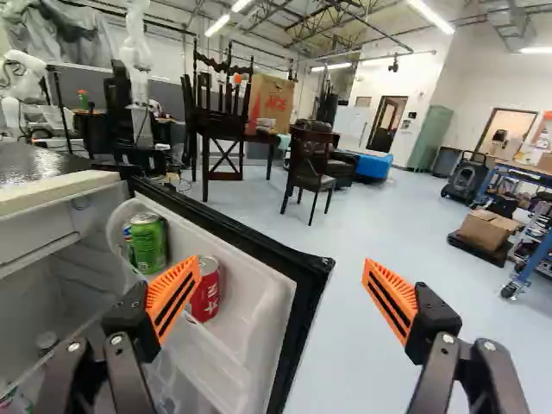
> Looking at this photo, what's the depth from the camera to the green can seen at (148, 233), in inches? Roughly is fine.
15 inches
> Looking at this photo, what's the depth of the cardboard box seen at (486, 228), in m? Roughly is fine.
2.20 meters
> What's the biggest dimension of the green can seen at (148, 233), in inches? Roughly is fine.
5 inches
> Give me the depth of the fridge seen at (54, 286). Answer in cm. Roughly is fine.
58 centimeters
